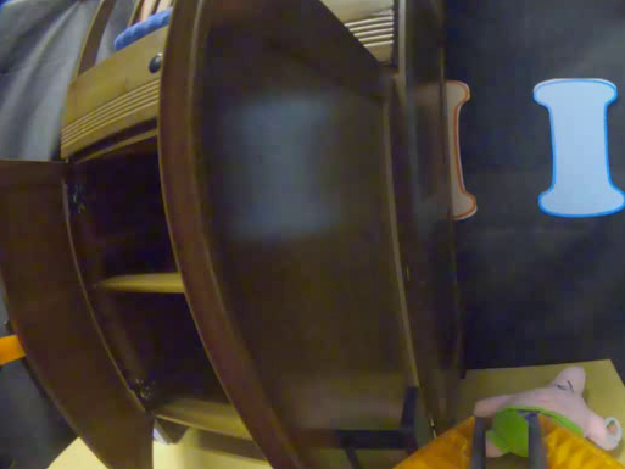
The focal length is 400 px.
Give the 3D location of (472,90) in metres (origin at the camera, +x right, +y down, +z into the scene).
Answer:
(0.235, -0.271, 0.559)

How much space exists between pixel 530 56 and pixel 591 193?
299 mm

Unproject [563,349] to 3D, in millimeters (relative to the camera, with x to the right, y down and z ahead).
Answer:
(492, 271, 636)

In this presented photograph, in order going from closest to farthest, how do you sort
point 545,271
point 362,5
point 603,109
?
point 362,5
point 603,109
point 545,271

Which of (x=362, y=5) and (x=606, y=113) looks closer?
(x=362, y=5)

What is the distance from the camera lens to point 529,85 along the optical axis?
0.528 metres

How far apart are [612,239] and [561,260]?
0.113 m

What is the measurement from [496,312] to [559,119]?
422 millimetres

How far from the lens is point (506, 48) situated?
20.52 inches

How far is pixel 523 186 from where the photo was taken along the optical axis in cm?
57.8

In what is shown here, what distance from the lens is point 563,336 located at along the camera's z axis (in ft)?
2.063

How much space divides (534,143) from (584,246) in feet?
0.791

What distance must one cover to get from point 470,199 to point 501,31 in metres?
0.334

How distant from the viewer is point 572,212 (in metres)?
0.562

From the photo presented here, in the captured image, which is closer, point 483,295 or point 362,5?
point 362,5

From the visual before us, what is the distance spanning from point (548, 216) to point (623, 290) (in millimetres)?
251

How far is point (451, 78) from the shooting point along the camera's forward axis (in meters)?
0.560

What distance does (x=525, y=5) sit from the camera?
48.9 cm

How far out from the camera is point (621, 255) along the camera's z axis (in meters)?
0.553

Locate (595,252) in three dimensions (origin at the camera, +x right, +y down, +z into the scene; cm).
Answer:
(50.6, 3.3, 56.9)

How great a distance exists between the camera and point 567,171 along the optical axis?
21.51 inches

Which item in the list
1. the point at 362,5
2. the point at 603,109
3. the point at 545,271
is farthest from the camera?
the point at 545,271
